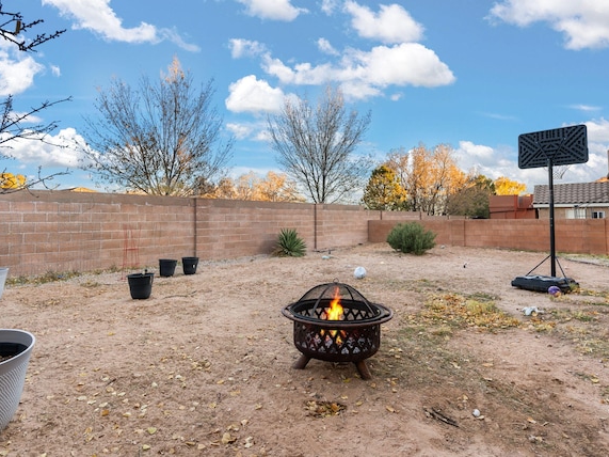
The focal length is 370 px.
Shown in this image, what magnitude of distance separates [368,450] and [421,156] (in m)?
23.9

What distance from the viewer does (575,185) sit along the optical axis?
2500cm

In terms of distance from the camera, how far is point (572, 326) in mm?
3878

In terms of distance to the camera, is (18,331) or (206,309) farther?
(206,309)

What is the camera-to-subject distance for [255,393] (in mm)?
2427

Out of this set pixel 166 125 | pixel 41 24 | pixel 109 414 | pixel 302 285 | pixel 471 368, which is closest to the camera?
pixel 41 24

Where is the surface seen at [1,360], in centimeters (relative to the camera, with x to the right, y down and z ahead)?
(-177, 77, 211)

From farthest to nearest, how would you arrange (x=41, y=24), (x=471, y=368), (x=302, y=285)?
(x=302, y=285)
(x=471, y=368)
(x=41, y=24)

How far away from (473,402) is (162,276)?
6.42 meters

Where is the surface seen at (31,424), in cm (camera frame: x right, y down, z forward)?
(-156, 111, 206)

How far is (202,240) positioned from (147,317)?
5581 millimetres

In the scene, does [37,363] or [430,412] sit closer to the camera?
[430,412]

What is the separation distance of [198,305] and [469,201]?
2458 centimetres

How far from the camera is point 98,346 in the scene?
3286mm

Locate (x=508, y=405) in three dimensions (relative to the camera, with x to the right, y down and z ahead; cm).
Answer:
(127, 110, 231)

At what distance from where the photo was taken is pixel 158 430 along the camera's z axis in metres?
2.02

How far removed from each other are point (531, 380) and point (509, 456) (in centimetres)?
103

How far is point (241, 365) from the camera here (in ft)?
9.41

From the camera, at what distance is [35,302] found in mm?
4943

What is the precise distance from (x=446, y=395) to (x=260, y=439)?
124cm

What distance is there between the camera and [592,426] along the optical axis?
211 cm

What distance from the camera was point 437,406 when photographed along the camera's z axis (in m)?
2.28

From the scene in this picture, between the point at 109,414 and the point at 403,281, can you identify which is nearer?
the point at 109,414
